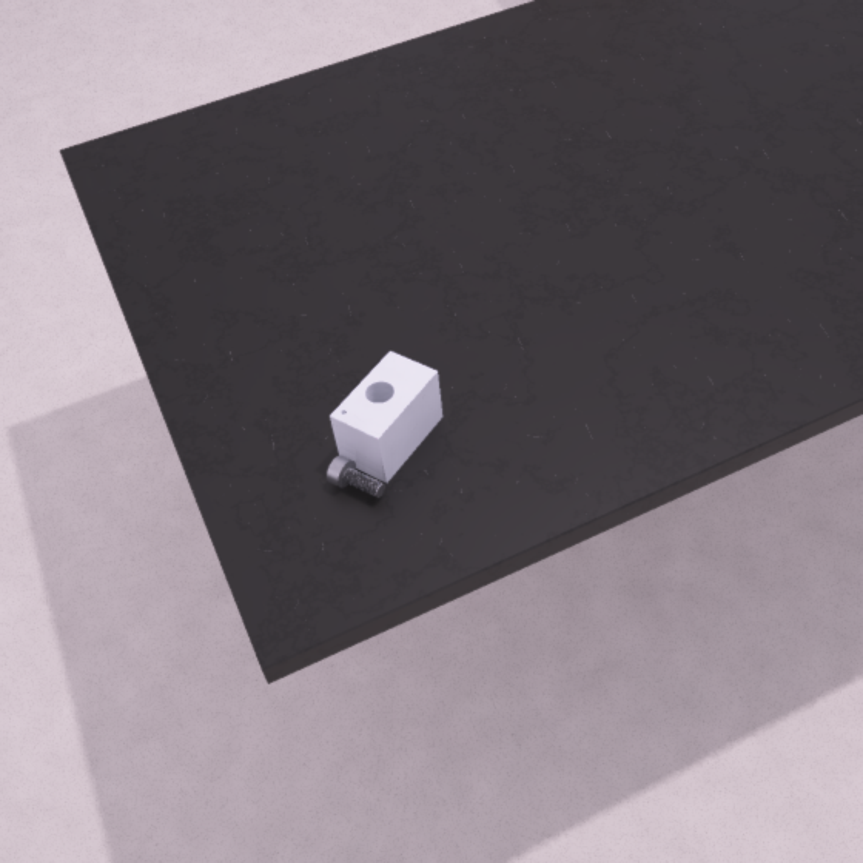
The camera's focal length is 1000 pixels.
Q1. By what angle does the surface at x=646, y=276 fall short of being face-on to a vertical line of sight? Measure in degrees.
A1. 0 deg

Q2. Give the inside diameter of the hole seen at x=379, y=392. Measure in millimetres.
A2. 30 mm

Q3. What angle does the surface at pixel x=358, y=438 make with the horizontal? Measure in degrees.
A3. 89 deg

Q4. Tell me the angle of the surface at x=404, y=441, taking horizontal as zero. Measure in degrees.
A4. 90 deg

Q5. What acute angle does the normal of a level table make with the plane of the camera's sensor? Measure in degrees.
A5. 49 deg

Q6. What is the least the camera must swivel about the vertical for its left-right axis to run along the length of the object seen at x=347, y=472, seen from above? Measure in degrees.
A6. 34 deg

